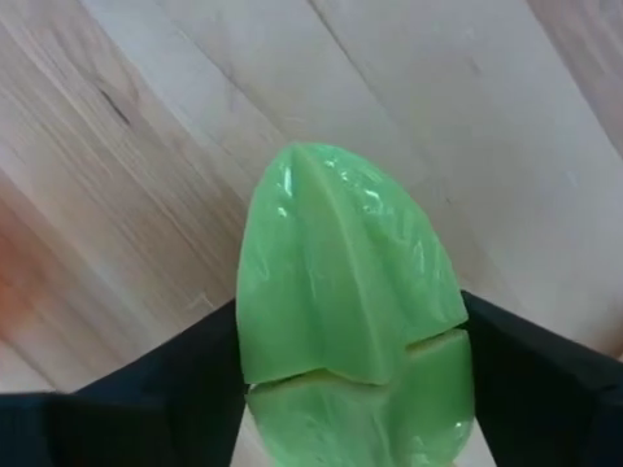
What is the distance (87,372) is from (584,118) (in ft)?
0.50

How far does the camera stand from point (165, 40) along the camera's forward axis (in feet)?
0.34

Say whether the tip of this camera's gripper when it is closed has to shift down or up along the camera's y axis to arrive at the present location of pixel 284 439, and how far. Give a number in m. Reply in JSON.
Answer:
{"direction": "down", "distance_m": 0.023}

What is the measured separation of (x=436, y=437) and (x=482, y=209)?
0.196 ft

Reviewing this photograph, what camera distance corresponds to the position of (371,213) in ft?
0.29

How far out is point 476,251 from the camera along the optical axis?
0.381ft

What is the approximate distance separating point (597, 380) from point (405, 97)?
0.249ft

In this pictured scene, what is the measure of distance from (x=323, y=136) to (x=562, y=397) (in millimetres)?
76

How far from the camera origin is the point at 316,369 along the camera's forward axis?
85mm

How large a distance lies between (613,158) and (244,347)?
0.11m

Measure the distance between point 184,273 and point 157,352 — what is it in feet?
0.14

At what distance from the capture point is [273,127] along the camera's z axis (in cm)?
10.8

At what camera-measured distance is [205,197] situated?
0.11 meters

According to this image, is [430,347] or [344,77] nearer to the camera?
[430,347]

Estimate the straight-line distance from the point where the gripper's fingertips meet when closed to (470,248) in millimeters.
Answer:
38

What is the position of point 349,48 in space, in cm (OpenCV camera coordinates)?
(1.0, -4.6, 10.6)

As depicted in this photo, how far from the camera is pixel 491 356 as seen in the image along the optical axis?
0.272 feet

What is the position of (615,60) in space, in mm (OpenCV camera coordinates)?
(79, -45, 108)

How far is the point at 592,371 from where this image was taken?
0.06 m

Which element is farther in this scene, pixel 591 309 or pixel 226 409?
pixel 591 309

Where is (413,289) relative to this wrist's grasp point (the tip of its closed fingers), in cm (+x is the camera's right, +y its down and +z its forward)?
(1.1, -0.9, -2.3)

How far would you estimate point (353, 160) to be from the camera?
90mm

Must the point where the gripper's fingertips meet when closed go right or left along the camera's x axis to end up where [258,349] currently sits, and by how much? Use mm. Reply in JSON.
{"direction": "left", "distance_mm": 21}

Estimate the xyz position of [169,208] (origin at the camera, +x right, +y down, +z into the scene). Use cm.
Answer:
(-3.8, -0.7, 11.1)

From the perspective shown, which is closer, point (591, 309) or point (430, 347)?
point (430, 347)
